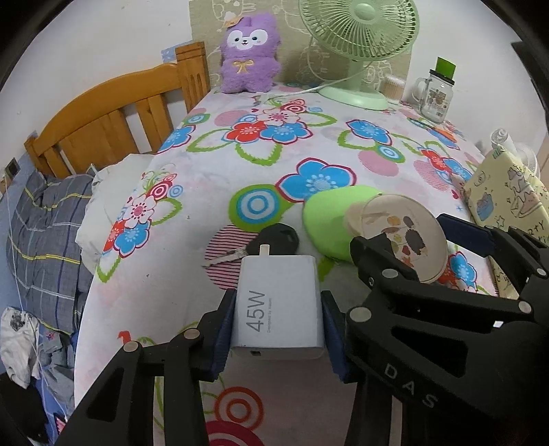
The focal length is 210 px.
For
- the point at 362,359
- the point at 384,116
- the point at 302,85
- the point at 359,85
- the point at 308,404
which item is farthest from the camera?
the point at 302,85

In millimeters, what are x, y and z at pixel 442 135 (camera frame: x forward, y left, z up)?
(321, -373, 234)

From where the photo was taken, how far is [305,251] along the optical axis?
15.7 centimetres

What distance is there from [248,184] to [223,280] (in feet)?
0.33

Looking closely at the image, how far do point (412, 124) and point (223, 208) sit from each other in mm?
422

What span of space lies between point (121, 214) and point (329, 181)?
0.22 m

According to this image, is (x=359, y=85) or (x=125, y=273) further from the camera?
(x=359, y=85)

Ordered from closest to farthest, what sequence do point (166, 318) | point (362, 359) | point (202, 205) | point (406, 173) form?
point (362, 359) < point (166, 318) < point (202, 205) < point (406, 173)

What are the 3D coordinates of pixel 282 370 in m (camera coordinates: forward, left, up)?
(0.110, -0.004, -0.079)

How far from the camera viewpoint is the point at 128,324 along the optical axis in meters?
0.12

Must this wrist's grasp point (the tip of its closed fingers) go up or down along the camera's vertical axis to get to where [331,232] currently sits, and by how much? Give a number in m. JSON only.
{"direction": "up", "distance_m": 0.041}

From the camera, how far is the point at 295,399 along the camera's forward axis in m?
0.10

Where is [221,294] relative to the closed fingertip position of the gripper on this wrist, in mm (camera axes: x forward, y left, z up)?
(8, 37, -2)

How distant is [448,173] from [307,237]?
26.7cm

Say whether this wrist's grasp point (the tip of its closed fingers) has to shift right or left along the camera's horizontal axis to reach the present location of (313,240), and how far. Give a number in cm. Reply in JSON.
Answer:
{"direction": "right", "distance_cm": 2.8}

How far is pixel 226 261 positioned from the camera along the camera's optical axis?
153mm

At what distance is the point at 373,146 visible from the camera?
0.820ft

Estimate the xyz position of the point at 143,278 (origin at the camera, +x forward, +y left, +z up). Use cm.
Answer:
(14.2, 10.6, -3.1)

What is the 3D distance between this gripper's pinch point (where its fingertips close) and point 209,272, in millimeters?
52

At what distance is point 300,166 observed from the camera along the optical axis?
21.7 cm

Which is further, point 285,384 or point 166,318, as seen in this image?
point 166,318

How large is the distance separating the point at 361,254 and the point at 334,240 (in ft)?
0.15

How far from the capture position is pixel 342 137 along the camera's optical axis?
10.22 inches

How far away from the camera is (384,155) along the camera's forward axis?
23.8 centimetres

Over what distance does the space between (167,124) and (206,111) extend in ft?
0.91

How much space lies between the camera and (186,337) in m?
0.07

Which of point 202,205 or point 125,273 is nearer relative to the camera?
point 125,273
